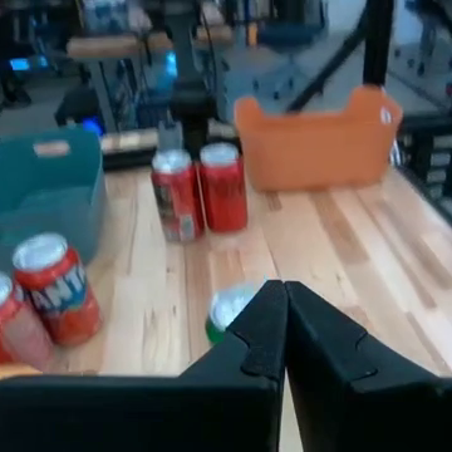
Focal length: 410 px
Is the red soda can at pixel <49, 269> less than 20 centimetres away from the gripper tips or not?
No
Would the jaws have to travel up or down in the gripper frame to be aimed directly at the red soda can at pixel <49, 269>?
Down
